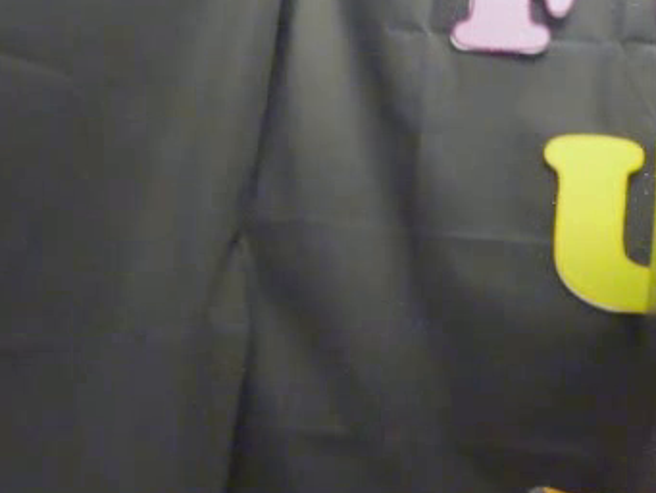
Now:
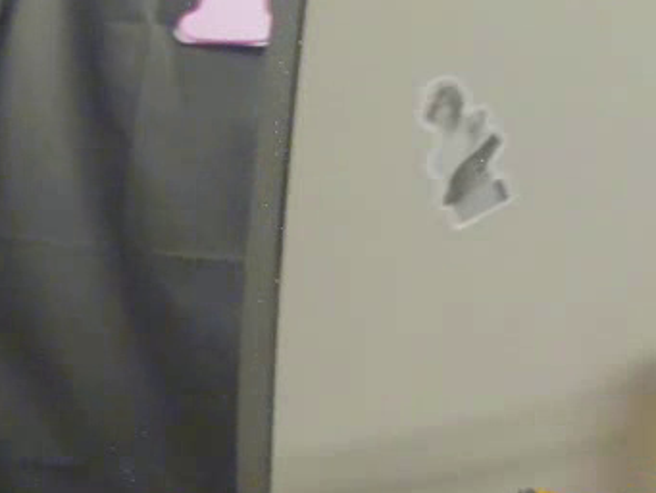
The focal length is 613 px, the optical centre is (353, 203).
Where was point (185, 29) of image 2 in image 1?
[460, 37]
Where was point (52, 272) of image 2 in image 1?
[345, 251]
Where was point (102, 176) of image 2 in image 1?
[394, 165]
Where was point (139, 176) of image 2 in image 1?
[429, 165]
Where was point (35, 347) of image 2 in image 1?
[323, 320]
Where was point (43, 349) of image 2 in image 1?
[331, 322]
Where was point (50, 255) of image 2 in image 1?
[344, 235]
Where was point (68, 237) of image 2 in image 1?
[361, 220]
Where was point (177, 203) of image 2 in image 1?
[465, 189]
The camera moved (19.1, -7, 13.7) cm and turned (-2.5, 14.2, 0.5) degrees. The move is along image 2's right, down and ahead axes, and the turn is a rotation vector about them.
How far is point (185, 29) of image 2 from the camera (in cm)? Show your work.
Match in image 1: (460, 37)
Lens distortion: too large to triangulate
Depth ≈ 90.0 cm
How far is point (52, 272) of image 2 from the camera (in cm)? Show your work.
Match in image 1: (345, 251)
Lens distortion: too large to triangulate
Depth ≈ 83.7 cm
